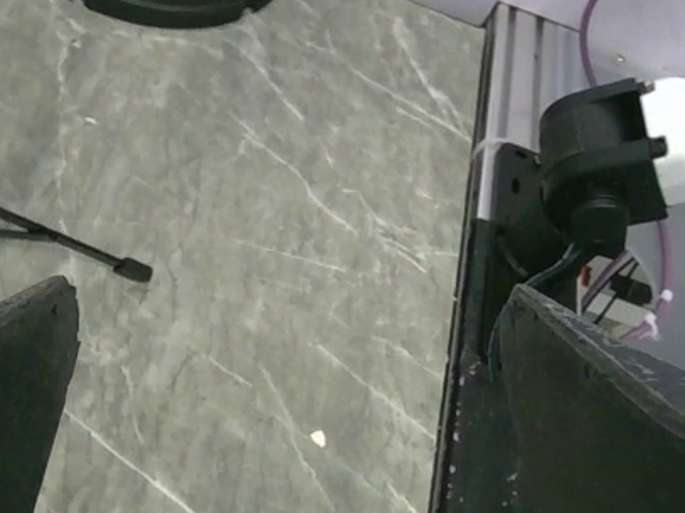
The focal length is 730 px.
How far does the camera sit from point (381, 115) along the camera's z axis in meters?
0.584

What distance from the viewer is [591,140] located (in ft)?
1.407

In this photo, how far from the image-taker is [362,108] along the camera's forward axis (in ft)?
1.903

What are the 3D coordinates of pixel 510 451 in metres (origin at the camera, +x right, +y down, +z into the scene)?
(0.105, 0.122, 0.467)

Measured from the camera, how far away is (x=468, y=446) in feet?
1.508

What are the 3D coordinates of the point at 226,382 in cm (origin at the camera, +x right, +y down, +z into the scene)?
(-6.9, 7.4, 43.3)

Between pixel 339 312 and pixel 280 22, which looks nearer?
pixel 339 312

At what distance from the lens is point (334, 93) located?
0.579m

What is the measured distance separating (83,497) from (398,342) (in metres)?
0.212

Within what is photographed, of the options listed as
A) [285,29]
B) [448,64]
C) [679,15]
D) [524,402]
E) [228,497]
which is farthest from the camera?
[679,15]

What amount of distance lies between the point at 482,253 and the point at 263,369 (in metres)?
0.189

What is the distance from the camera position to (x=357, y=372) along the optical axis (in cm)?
46.3

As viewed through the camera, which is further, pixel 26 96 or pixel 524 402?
pixel 26 96

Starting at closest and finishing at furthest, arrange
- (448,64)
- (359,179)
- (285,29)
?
(359,179), (285,29), (448,64)

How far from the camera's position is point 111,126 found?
19.57 inches

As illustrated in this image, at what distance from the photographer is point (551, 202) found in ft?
1.469

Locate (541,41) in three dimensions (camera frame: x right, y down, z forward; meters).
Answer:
(0.192, -0.209, 0.697)

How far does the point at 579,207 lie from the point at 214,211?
23.4 cm

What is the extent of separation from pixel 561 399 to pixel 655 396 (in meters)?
0.024

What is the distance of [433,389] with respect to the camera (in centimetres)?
47.4

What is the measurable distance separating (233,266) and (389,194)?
0.454ft

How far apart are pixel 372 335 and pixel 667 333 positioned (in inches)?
9.31
